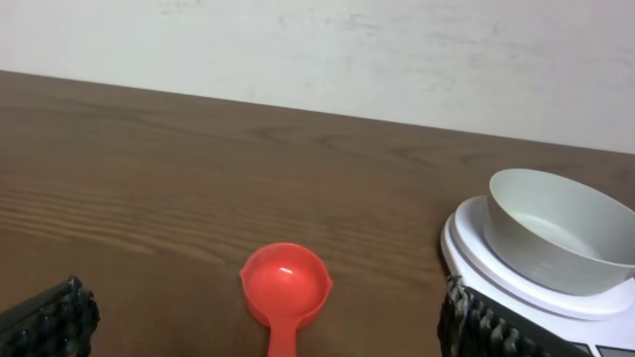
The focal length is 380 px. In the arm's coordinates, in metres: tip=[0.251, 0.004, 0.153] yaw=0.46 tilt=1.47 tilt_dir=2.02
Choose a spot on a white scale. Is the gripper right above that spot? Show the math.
White scale: pixel (593, 321)
Where the gripper would land: below the image
Error right in the image ≈ 0.258 m
Error up in the image ≈ 0.115 m
Image right, in the arm's axes = (cos(yaw), sin(yaw)) = (cos(0.46), sin(0.46)) = (0.896, 0.444)
Image up, in the arm's axes = (-sin(yaw), cos(yaw)) = (-0.444, 0.896)
Move = error right × image right + error up × image up = 0.258 × (0.896, 0.444) + 0.115 × (-0.444, 0.896) = (0.180, 0.218) m
New position = tip + move = (0.251, 0.004) + (0.180, 0.218) = (0.431, 0.222) m
Length of the move = √(0.180² + 0.218²) = 0.283 m
Lined up (within 0.02 m)? 0.283 ≥ 0.02, so no
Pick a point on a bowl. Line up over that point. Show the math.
Bowl: pixel (560, 229)
Where the gripper would land: below the image
Error right in the image ≈ 0.276 m
Error up in the image ≈ 0.197 m
Image right, in the arm's axes = (cos(yaw), sin(yaw)) = (cos(0.46), sin(0.46)) = (0.896, 0.444)
Image up, in the arm's axes = (-sin(yaw), cos(yaw)) = (-0.444, 0.896)
Move = error right × image right + error up × image up = 0.276 × (0.896, 0.444) + 0.197 × (-0.444, 0.896) = (0.160, 0.299) m
New position = tip + move = (0.251, 0.004) + (0.160, 0.299) = (0.411, 0.303) m
Length of the move = √(0.160² + 0.299²) = 0.339 m
Already lined up (within 0.02 m)? 0.339 ≥ 0.02, so no
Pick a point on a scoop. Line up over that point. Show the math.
Scoop: pixel (287, 283)
Where the gripper would land: below the image
Error right in the image ≈ 0.029 m
Error up in the image ≈ 0.141 m
Image right, in the arm's axes = (cos(yaw), sin(yaw)) = (cos(0.46), sin(0.46)) = (0.896, 0.444)
Image up, in the arm's axes = (-sin(yaw), cos(yaw)) = (-0.444, 0.896)
Move = error right × image right + error up × image up = 0.029 × (0.896, 0.444) + 0.141 × (-0.444, 0.896) = (-0.037, 0.139) m
New position = tip + move = (0.251, 0.004) + (-0.037, 0.139) = (0.214, 0.143) m
Length of the move = √((-0.037)² + 0.139²) = 0.144 m
Already lined up (within 0.02 m)? 0.144 ≥ 0.02, so no
